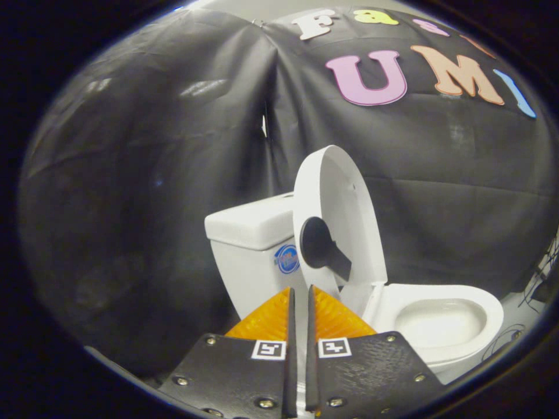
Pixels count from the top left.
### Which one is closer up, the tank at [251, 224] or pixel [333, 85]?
The tank at [251, 224].

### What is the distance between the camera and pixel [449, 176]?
445 millimetres.

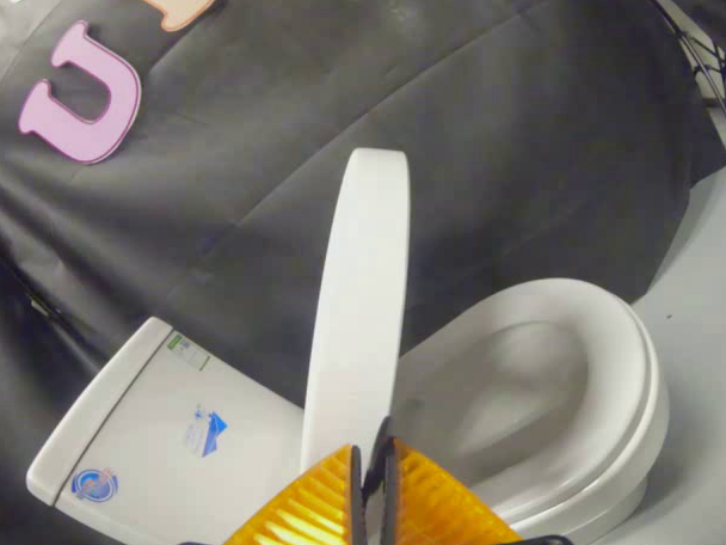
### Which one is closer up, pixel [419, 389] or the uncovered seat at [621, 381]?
The uncovered seat at [621, 381].

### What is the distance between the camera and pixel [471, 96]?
579 millimetres.

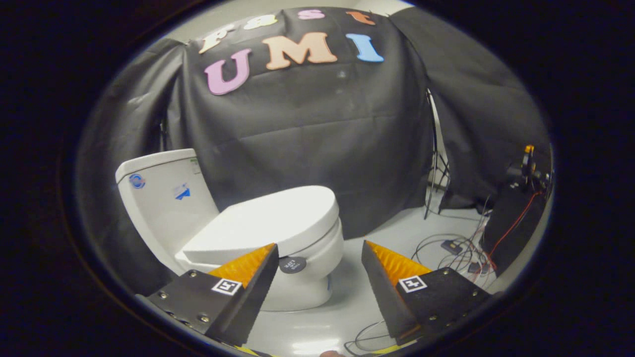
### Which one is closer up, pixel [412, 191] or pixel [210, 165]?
Pixel [210, 165].

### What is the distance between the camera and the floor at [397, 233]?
848 millimetres.

